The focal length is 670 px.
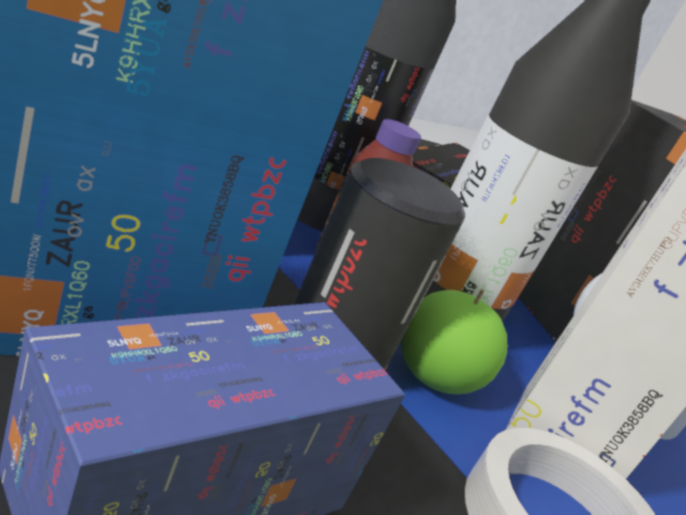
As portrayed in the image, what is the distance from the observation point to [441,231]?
1.110 feet

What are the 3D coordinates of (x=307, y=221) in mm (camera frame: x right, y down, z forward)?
(-30, -30, 555)

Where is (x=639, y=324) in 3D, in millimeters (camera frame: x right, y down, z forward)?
(155, 35, 359)

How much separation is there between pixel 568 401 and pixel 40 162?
30.3 centimetres

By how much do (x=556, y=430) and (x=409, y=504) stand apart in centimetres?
11.2

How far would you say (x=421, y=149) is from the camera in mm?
706

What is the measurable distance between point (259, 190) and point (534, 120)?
0.186 metres

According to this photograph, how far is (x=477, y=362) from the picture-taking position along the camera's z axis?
15.44 inches

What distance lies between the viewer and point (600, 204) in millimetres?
526

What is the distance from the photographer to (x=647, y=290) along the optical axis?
13.88 inches

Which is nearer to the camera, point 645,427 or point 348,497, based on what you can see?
point 348,497

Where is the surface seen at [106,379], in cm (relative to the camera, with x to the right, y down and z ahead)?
(-7.9, 4.1, 22.2)

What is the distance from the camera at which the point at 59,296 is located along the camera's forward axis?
304mm

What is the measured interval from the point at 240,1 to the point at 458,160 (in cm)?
49.1

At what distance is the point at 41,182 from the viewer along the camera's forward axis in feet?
0.889

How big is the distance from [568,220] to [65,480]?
453mm

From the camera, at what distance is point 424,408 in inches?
15.91

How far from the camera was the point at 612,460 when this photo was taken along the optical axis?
15.16 inches

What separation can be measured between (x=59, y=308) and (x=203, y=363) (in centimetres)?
10.2
